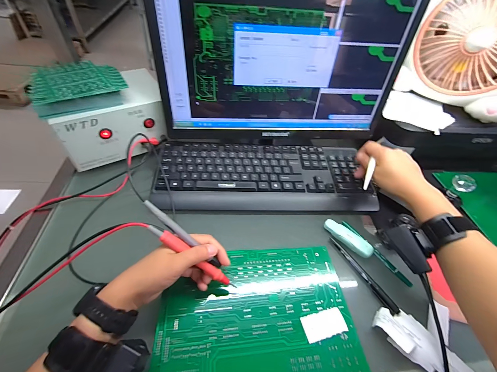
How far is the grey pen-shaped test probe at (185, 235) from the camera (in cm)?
29.8
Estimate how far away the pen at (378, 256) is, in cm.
40.5
